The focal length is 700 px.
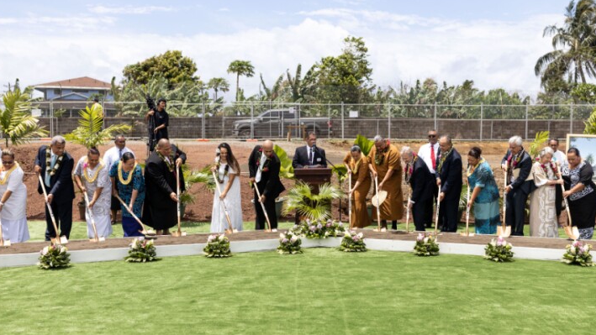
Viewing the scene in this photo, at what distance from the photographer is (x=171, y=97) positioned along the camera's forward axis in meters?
32.7

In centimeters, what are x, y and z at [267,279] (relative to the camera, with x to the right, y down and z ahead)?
(-35, 128, 798)

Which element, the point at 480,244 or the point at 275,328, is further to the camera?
the point at 480,244

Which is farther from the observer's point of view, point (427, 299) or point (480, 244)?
point (480, 244)

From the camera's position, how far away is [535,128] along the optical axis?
2910 centimetres

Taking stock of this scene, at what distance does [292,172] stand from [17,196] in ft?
17.2

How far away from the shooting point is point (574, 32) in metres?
47.6

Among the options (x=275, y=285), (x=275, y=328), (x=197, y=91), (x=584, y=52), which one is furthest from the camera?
(x=584, y=52)

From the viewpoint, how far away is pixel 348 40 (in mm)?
42341

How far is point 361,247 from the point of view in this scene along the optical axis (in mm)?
9960

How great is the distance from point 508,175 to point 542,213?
81cm

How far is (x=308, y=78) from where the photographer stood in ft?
118

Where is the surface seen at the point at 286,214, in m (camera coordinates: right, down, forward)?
(-0.25, 0.99, 14.64)

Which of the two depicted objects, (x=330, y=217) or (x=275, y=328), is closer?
(x=275, y=328)

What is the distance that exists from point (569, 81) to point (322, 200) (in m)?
38.8

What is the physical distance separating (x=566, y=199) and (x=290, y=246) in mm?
4188

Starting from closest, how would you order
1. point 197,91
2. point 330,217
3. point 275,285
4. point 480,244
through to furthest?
point 275,285 → point 480,244 → point 330,217 → point 197,91

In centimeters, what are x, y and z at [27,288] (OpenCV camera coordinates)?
(-294, 132, 761)

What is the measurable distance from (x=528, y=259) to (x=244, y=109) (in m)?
20.4

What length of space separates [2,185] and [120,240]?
2258 millimetres

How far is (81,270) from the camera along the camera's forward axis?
338 inches

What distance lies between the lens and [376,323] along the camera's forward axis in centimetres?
611

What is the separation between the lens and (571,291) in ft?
23.7
